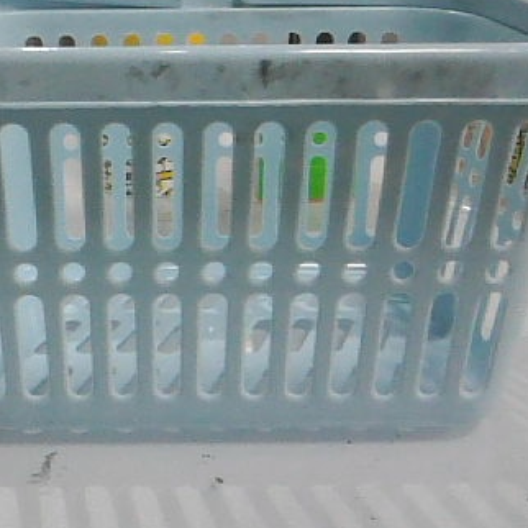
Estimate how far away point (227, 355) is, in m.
0.345
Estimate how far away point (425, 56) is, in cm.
26.9
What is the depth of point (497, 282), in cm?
33.1
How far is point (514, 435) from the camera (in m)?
0.373
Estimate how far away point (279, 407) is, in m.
0.356
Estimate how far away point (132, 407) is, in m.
0.356
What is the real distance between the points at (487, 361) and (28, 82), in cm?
22.9
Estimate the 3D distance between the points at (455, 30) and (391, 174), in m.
0.191
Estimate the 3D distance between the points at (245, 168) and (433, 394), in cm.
13.9
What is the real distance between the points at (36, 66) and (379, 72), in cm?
11.4
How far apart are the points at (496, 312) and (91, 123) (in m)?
0.187
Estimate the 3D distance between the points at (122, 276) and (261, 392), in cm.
8.2
